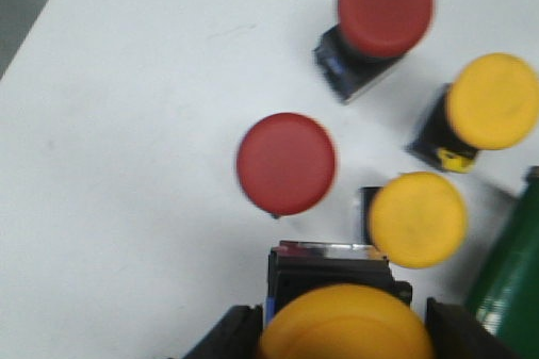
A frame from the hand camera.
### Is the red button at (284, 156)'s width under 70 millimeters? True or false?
true

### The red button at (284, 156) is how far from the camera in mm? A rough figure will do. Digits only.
193

